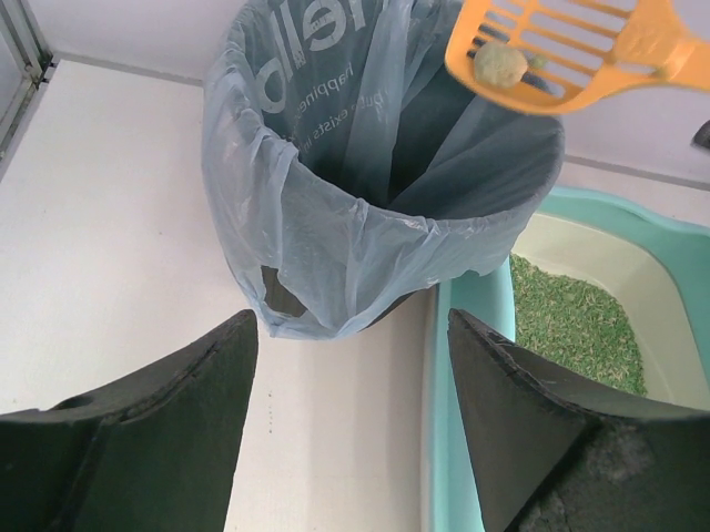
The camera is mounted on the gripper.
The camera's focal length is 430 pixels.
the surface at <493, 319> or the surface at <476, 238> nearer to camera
The surface at <476, 238>
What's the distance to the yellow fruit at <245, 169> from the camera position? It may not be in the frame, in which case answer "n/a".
n/a
